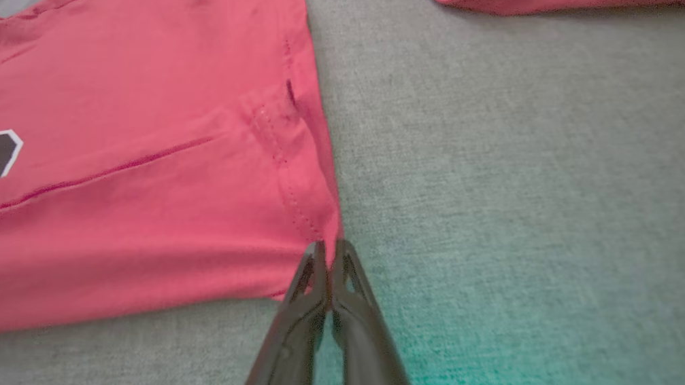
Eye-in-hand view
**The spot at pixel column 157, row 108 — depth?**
Depth: 5.9 in.

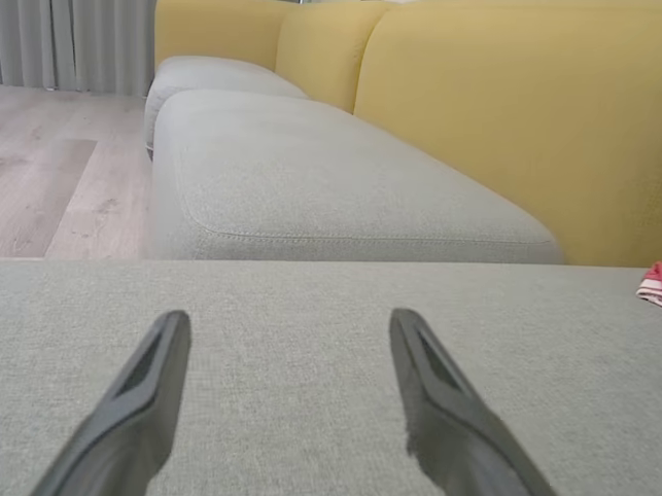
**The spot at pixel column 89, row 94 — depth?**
Depth: 124.9 in.

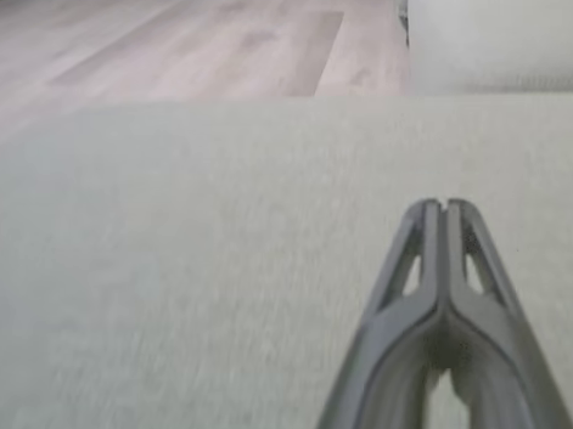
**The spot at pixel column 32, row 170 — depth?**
Depth: 16.3 in.

